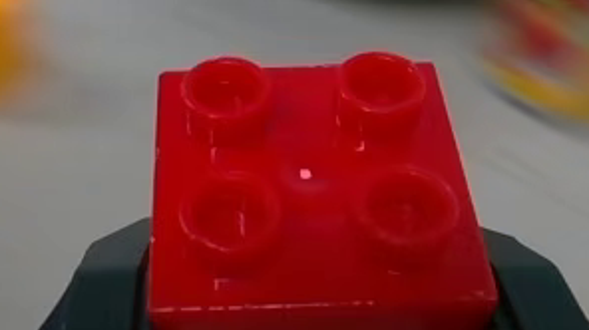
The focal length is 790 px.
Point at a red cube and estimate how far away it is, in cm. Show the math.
Position in the image: (323, 281)
Edges: (150, 261), (485, 252)
Apparent span = sqrt((485 - 150)**2 + (261 - 252)**2) = 335 px
Actual span ~ 3.1 cm
Depth = focal length * actual span / apparent span = 790 * 3.1 / 335 = 7.3 cm
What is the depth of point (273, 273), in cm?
7.2
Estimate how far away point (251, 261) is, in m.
0.07
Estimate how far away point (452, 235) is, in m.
0.07
